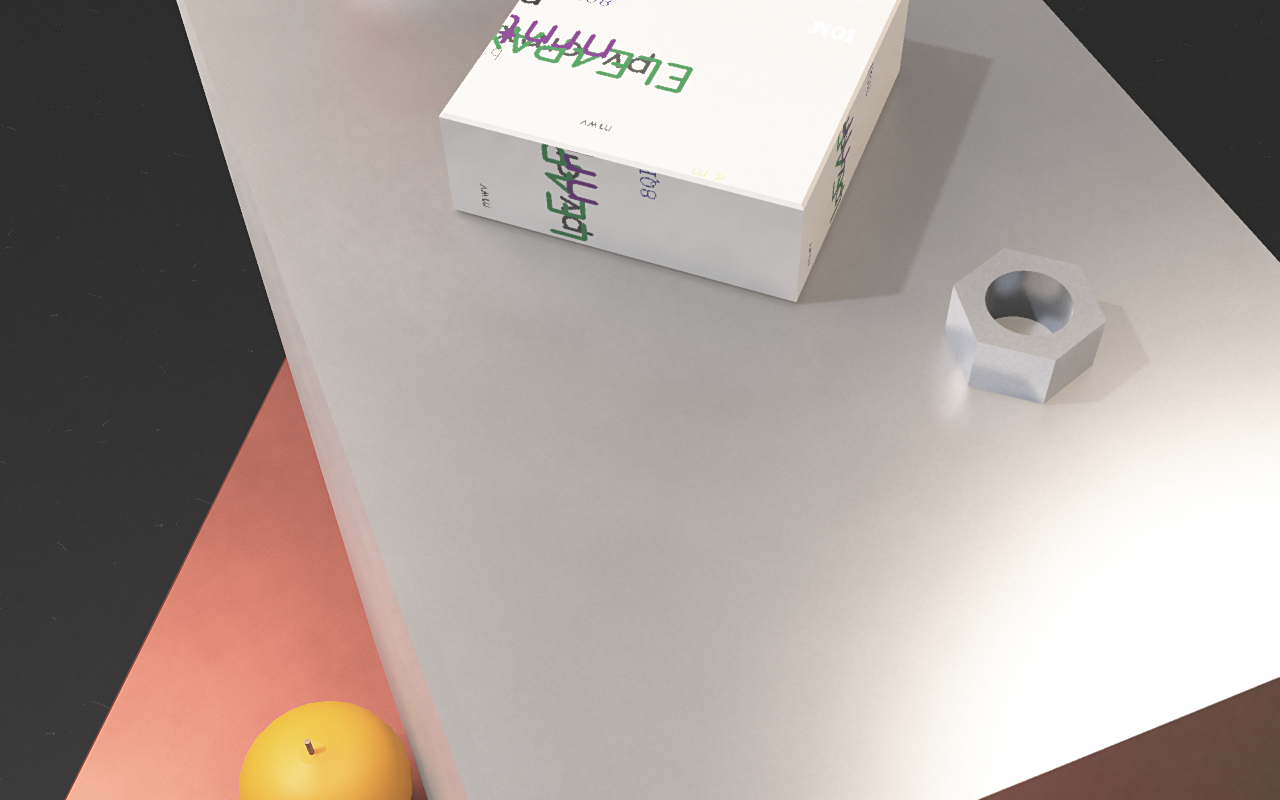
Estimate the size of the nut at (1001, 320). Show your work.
Physical size ≈ 2.9 cm
Opposite edges: (949, 308), (1098, 343)
Apparent size = √((1098 − 949)² + (343 − 308)²) = 153 px
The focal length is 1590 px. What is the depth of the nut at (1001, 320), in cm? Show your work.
Depth = focal length × physical size ÷ apparent size = 1590 × 2.9 ÷ 153 = 30.1 cm
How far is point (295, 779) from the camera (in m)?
0.65
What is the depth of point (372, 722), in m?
0.68
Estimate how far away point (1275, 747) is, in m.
0.30
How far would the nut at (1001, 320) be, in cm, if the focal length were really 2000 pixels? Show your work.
Depth = focal length × physical size ÷ apparent size = 2000 × 2.9 ÷ 153 = 37.9 cm
